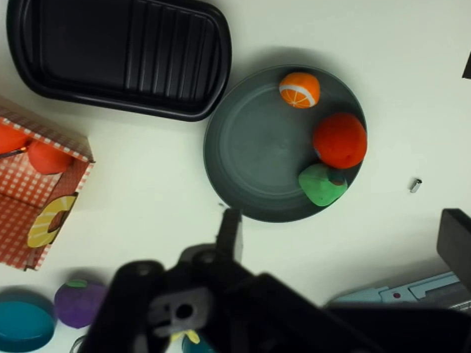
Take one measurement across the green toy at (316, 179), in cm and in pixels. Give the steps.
True size: about 6.7 cm
Edge pixels: (305, 168), (337, 199)
Size in the image = sqrt((337 - 305)^2 + (199 - 168)^2) = 45 px
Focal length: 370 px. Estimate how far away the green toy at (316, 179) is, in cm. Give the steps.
Depth = focal length * true size / size in the image = 370 * 6.7 / 45 = 55.1 cm
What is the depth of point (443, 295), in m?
0.70
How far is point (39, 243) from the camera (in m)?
0.44
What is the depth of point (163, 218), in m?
0.59
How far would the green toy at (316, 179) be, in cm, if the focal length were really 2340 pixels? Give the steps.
Depth = focal length * true size / size in the image = 2340 * 6.7 / 45 = 348.4 cm
